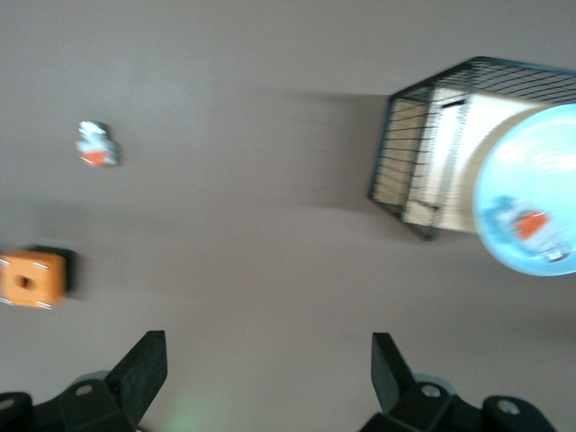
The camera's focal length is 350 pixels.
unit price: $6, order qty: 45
Q: What's the straight distance from the orange cube box near (31, 280) over to the spot near (531, 225) (cm)? Use a full sentence.
A: The distance separating the orange cube box near (31, 280) and the spot near (531, 225) is roughly 69.2 cm.
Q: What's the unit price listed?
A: The unit price is $6.
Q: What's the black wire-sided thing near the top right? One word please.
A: Basket
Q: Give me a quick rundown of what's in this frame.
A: Two black gripper fingers at the bottom edge face a plain grey surface with a small silver and orange packet, an orange block-like object with a dark side, and a black wire basket next to a light blue round dish with another small packet in it.
